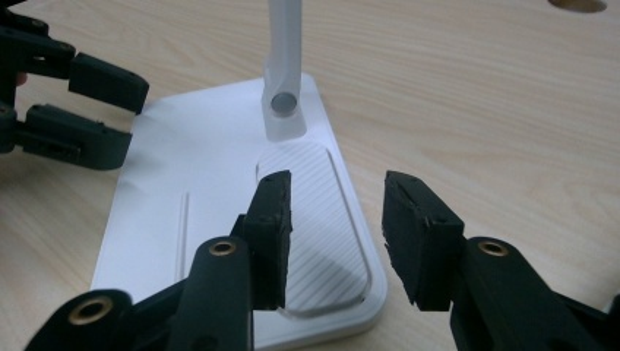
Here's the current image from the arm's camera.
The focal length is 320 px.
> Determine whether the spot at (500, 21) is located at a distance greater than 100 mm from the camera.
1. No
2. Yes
2.
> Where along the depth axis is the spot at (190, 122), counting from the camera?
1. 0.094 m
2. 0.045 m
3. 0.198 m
3.
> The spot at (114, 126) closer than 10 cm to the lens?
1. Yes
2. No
2.
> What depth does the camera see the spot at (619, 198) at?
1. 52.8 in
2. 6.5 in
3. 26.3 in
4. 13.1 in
2.
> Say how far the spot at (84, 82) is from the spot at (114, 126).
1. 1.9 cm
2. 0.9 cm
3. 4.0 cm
3.
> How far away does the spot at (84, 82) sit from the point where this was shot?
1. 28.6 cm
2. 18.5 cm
2.
